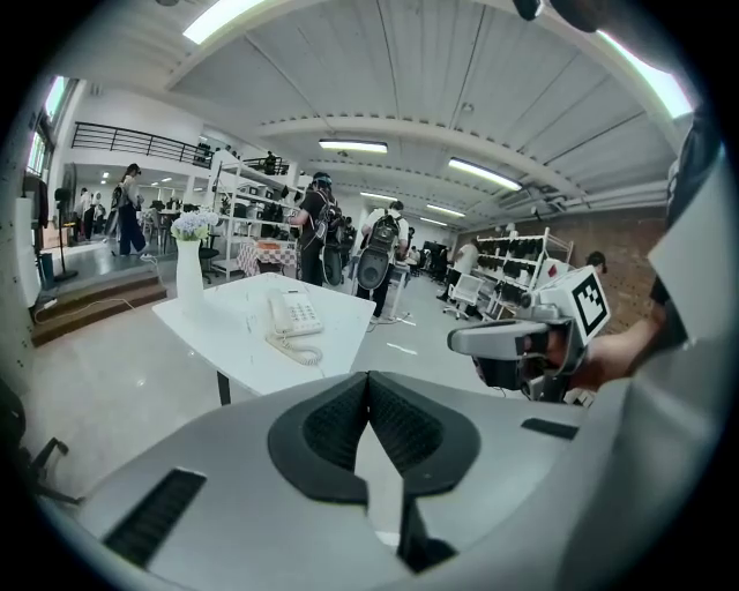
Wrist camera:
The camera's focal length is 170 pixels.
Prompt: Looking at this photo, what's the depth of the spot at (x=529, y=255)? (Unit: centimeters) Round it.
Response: The camera is 230 cm from the spot at (x=529, y=255).

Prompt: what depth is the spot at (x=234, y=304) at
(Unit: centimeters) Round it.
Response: Somewhere near 58 cm.

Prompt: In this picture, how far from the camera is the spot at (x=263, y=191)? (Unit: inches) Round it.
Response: 106 in or so.

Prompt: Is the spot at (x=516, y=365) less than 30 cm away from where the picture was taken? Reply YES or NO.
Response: YES.

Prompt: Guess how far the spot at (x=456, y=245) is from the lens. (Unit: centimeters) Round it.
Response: Looks like 477 cm.

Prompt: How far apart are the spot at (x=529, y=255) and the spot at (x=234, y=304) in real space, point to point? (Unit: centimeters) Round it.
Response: 373 cm

